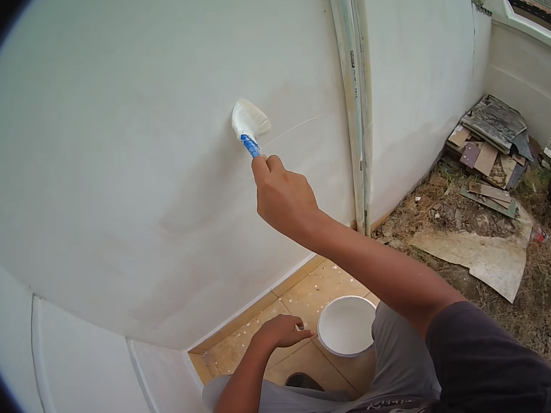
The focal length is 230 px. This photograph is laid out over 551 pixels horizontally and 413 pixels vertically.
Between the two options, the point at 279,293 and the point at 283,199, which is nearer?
the point at 283,199

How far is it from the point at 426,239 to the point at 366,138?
26.54 inches

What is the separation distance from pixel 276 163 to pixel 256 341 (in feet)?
1.058

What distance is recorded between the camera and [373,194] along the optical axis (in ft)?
2.556

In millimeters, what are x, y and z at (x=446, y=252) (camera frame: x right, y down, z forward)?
(782, 211, 806)

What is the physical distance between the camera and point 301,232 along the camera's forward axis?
0.963ft

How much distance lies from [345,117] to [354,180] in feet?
0.746

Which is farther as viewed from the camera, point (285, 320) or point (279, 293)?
point (279, 293)

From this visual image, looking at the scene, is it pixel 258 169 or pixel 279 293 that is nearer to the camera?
pixel 258 169

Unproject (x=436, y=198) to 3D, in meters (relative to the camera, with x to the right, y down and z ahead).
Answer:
(0.892, -0.052, 1.023)

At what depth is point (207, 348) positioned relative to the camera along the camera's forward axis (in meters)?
0.783

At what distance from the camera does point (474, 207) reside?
0.898m

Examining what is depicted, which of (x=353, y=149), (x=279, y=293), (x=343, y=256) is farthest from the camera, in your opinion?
(x=279, y=293)

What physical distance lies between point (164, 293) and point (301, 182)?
460mm

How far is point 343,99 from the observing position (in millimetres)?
488

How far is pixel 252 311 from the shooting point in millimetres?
810

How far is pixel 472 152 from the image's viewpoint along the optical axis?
1003 millimetres

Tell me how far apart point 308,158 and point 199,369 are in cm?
86.7

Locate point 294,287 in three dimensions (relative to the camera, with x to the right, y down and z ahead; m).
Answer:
(0.072, 0.328, 0.874)

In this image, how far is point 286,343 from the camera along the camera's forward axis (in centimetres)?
38.6

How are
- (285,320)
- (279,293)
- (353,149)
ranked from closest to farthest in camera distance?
(285,320) < (353,149) < (279,293)

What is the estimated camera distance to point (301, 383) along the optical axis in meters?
0.564

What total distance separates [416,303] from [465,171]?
4.363ft
